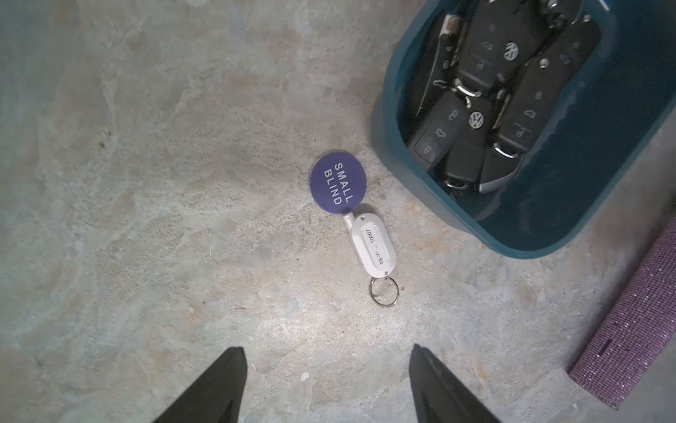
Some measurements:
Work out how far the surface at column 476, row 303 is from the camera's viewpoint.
Around 22.1 cm.
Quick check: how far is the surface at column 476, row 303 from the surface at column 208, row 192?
Around 25.2 cm.
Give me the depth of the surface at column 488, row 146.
Around 18.4 cm.
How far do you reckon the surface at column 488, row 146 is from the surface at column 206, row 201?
Around 22.2 cm.
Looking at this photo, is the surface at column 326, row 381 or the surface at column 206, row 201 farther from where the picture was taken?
The surface at column 326, row 381.
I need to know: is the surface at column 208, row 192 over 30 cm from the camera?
No.
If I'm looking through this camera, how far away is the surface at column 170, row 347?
Around 19.2 cm.
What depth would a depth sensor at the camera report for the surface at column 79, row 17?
Around 15.7 cm.
